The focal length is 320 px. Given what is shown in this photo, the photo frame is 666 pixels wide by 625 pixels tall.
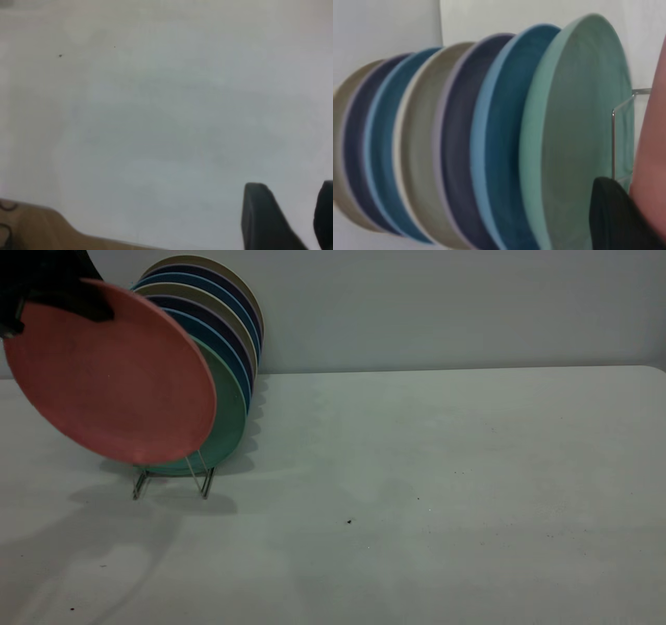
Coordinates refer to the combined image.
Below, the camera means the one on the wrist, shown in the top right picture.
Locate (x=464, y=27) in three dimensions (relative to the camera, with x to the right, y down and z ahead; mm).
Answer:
(-53, -140, 445)

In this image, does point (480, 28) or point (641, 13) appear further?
point (480, 28)

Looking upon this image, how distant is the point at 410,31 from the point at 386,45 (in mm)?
42

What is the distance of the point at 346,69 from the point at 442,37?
15.2 cm

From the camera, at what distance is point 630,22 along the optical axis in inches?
13.46

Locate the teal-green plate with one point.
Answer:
(583, 130)

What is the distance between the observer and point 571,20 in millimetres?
373

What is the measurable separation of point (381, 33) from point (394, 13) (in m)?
0.033

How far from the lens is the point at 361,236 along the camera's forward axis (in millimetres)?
372

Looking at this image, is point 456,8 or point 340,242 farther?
point 456,8

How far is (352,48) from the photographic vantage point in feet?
1.177

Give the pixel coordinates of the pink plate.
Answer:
[653, 156]

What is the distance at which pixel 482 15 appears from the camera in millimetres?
430

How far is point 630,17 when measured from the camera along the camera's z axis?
0.342 meters

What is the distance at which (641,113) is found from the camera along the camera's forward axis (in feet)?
1.127

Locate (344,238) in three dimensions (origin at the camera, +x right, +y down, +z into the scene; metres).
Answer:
(-0.175, 0.121, 0.356)

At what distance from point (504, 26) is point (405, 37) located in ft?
0.418

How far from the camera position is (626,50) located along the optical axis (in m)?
0.347
